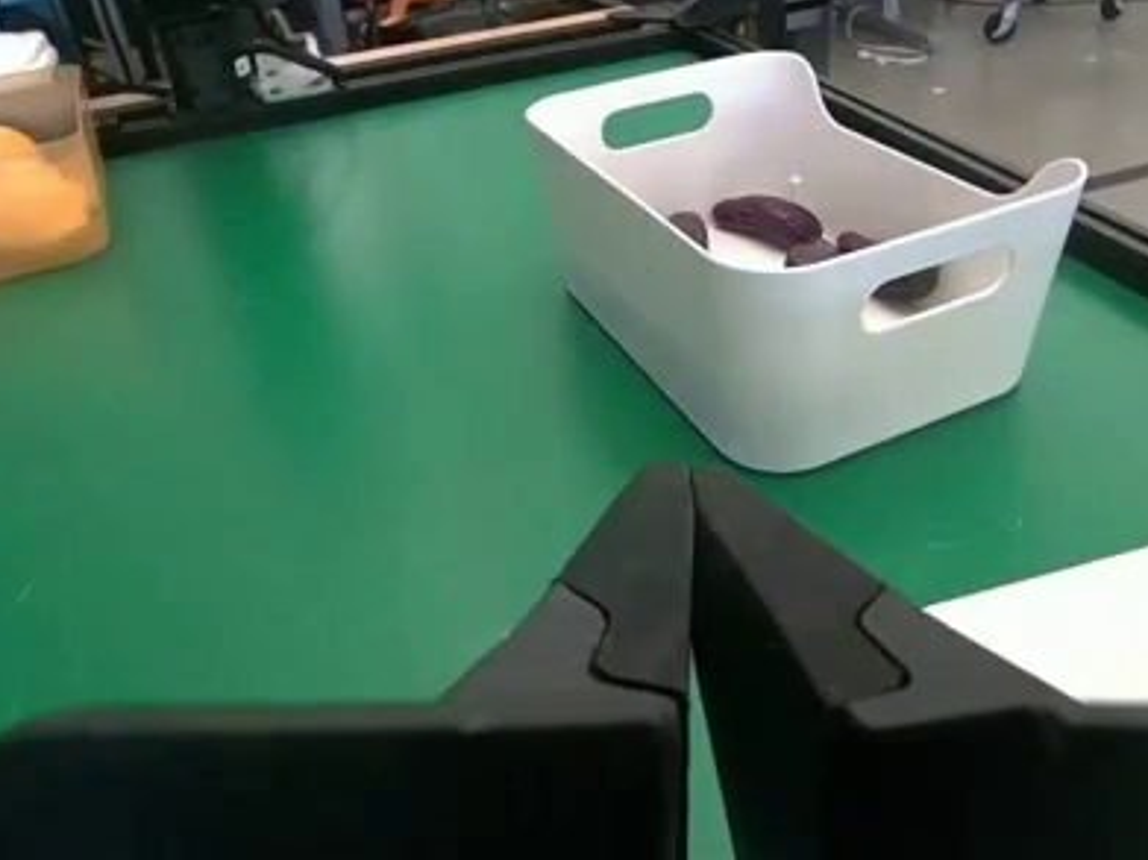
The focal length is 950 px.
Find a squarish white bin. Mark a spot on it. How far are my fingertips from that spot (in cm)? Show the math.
Where the fingertips would meet: at (692, 498), depth ≈ 10.9 cm
Squarish white bin: at (805, 371), depth ≈ 28.8 cm
Forward = object depth - fingertip depth = 28.8 - 10.9 = 17.9 cm
Right of the fingertips ≈ 5.2 cm
Down from the fingertips ≈ -0.8 cm
Total distance = √(forward² + right² + down²) = √(17.9² + 5.2² + (-0.8)²) = 18.7 cm
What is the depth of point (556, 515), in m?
0.31
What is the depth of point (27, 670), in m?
0.27
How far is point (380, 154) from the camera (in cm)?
60.7
